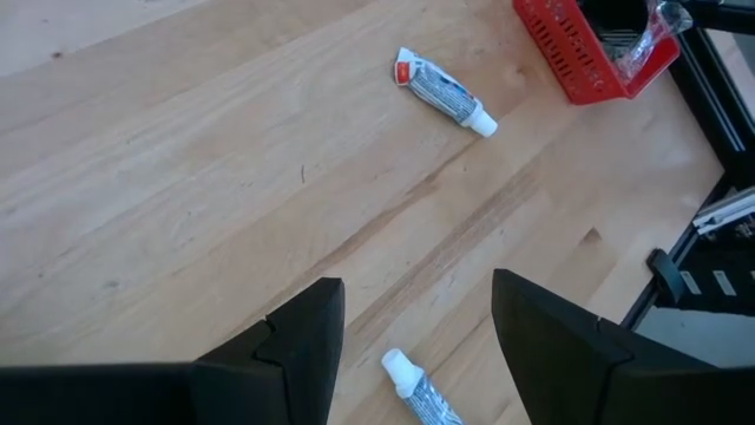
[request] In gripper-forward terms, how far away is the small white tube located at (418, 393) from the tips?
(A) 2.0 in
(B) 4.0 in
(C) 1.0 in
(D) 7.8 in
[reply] (B) 4.0 in
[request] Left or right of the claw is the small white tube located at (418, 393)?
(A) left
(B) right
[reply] (B) right
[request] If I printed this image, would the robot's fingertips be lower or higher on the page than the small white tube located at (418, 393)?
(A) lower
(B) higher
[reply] (B) higher
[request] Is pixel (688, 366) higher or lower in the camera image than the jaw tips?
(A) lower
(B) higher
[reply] (A) lower
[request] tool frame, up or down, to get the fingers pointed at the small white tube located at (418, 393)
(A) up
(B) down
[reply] (B) down
